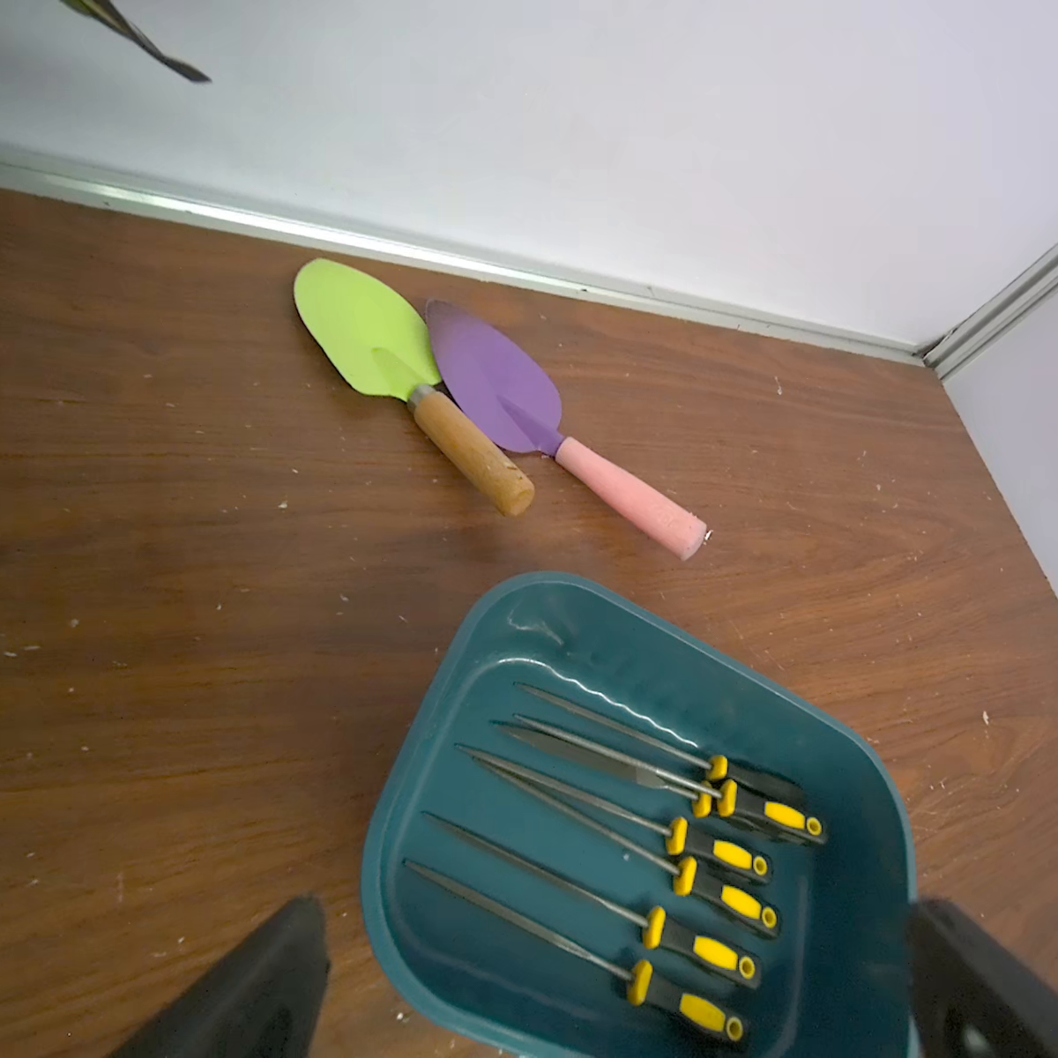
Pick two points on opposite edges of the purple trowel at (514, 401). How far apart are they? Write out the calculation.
Physical size ≈ 19.6 cm
Edges: (426, 316), (664, 546)
Size in the image = √((664 - 426)² + (546 - 316)²) = 331 px
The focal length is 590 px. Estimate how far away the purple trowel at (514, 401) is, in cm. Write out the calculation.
Depth = focal length · physical size / size in the image = 590 · 19.6 / 331 = 34.9 cm
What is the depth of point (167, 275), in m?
0.315
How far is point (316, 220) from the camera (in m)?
0.372
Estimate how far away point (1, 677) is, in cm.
21.9
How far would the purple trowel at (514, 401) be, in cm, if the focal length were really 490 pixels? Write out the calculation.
Depth = focal length · physical size / size in the image = 490 · 19.6 / 331 = 29.0 cm
